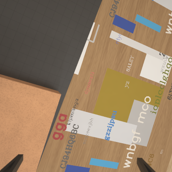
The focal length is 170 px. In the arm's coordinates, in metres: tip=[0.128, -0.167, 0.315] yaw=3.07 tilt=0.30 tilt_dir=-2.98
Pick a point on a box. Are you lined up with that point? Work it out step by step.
Box: pixel (2, 120)
Going straight down, the gripper lands at: (54, 106)
Gap right in the image ≈ -0.095 m
Gap up in the image ≈ -0.012 m
Image right, in the arm's axes = (cos(yaw), sin(yaw)) = (cos(3.07), sin(3.07)) = (-0.997, 0.072)
Image up, in the arm's axes = (-sin(yaw), cos(yaw)) = (-0.072, -0.997)
Move = gap right * image right + gap up * image up = -0.095 * (-0.997, 0.072) + (-0.012) * (-0.072, -0.997) = (0.096, 0.005) m
Goal = tip + move = (0.128, -0.167) + (0.096, 0.005) = (0.224, -0.162) m
Length of the move = sqrt(0.096^2 + 0.005^2) = 0.096 m
Lined up (within 0.02 m)? 0.096 >= 0.02, so no
